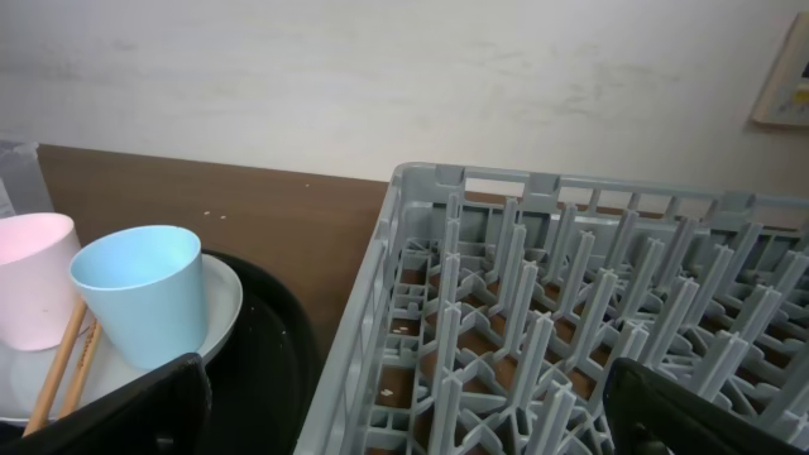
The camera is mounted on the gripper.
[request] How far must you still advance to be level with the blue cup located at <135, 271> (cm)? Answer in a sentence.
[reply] The approach-axis offset between the TCP and the blue cup located at <135, 271> is 19.1 cm.
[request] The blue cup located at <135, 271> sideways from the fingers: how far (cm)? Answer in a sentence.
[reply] To be in line with the blue cup located at <135, 271>, the fingertips should slide 20.1 cm left.
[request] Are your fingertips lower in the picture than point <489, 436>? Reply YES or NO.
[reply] NO.
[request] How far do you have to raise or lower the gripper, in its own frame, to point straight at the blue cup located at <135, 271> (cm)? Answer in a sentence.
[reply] In the gripper's frame, the vertical correction needed to align with the blue cup located at <135, 271> is 8.7 cm down.
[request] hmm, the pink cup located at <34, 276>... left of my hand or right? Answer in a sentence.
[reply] In this image, the pink cup located at <34, 276> sits on the gripper's left.
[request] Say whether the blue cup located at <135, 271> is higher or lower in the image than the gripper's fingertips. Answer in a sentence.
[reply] The blue cup located at <135, 271> is higher in the image.
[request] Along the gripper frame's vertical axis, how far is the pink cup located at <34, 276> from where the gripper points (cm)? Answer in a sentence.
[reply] The gripper's vertical error to the pink cup located at <34, 276>, expressed in its own frame, is 7.3 cm down.
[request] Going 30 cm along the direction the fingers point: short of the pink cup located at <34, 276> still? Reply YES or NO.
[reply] NO.
